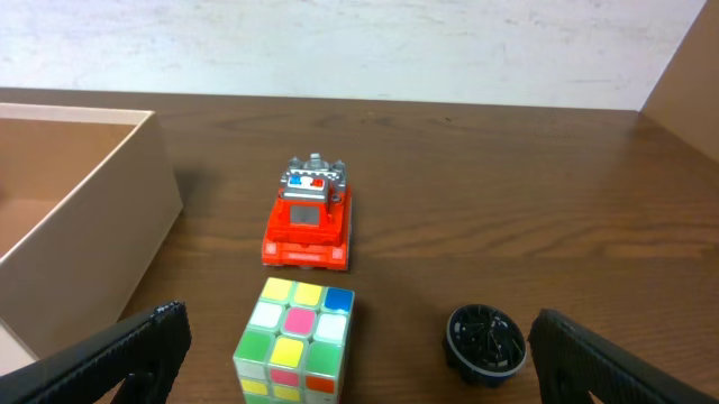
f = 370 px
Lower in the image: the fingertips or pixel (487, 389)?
Pixel (487, 389)
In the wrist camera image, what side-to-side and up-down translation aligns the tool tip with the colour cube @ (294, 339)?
3.3 centimeters to the left, then 7.8 centimeters down
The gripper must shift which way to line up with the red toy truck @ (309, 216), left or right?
Left
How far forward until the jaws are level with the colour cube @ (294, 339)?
7.5 centimeters
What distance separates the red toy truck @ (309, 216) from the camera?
28.2 centimeters
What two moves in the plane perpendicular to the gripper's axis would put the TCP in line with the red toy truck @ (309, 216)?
3.7 centimeters to the left, then 5.7 centimeters down
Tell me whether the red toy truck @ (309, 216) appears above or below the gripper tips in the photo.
Above
